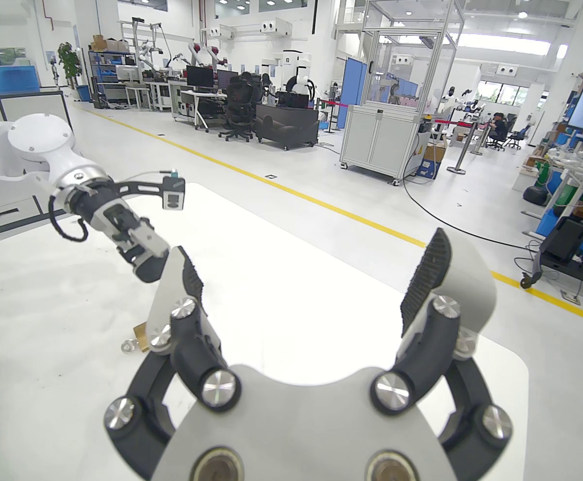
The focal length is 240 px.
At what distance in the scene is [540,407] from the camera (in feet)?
2.911

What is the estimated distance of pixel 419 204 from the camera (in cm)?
263.2

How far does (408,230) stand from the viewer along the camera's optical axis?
2.119 metres

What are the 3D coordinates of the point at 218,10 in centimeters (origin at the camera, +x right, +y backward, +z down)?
(-203.5, -583.2, -634.4)

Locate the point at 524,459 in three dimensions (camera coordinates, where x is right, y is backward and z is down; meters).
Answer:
(0.288, -0.243, 0.275)

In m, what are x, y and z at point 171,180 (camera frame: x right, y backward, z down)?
(-0.200, -0.389, -0.102)

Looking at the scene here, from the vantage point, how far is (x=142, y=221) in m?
0.342

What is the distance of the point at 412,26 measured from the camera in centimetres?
233.5

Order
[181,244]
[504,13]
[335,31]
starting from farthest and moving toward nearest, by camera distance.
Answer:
[335,31] > [504,13] > [181,244]

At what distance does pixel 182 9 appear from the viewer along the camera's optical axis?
18.395 ft

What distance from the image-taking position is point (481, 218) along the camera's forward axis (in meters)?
2.427

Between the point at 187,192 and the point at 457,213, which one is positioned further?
the point at 457,213

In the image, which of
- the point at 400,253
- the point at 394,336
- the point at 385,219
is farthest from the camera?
the point at 385,219

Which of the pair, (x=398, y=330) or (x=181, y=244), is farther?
(x=181, y=244)

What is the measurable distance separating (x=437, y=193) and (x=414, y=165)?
59.6 centimetres

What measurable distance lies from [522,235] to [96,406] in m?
3.202

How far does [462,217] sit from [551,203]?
1180mm

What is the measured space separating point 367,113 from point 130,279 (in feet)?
11.189

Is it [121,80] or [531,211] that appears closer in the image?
[531,211]

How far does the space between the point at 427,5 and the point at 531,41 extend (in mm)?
4861

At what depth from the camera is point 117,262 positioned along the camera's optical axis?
49.8cm

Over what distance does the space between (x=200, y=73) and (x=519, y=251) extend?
19.280ft

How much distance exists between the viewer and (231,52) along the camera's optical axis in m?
6.295
